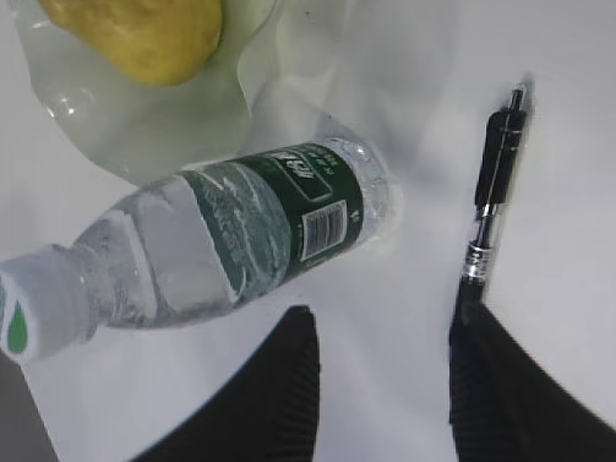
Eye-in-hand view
(1) If a spotlight sweeping sideways lit the black pen at [494, 188] first and then the yellow pear at [132, 11], which way was it moving, left or right?
Solution: left
(2) Seen from the camera, to align the gripper with the yellow pear at [132, 11], should I move the gripper left or right?
Solution: left
(3) Picture a shutter sliding down over the image from the top. Which gets covered first: the yellow pear at [132, 11] or the black pen at [494, 188]?
Solution: the yellow pear
(4) To bring the black pen at [494, 188] to the middle of the view, should the viewport pan left or right?
Solution: right
(5) Scrolling through this picture from its lower end, which of the black pen at [494, 188] or the yellow pear at [132, 11] do you come across first?
Solution: the black pen
